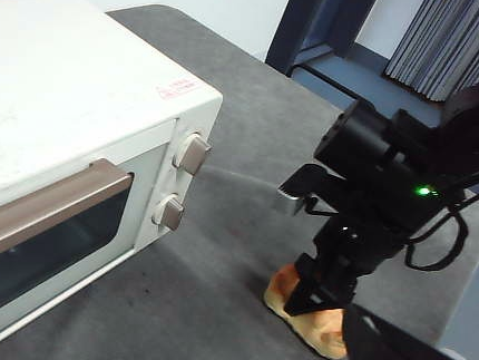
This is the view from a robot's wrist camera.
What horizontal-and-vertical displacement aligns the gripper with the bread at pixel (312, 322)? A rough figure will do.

Slide 14 cm right and 22 cm down.

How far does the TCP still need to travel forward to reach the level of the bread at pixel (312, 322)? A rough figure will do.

The bread at pixel (312, 322): 33 cm.

